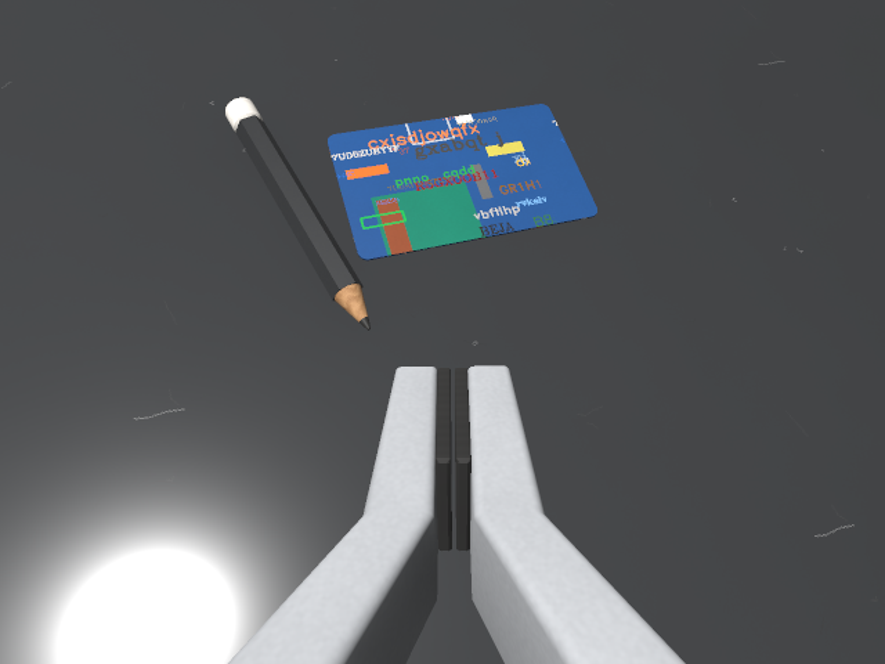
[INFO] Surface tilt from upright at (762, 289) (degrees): 90°
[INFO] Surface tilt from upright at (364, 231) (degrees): 90°
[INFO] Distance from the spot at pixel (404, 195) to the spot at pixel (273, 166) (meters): 0.04 meters
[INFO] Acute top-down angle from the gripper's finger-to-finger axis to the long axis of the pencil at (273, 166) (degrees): 59°
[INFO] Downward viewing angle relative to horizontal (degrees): 64°
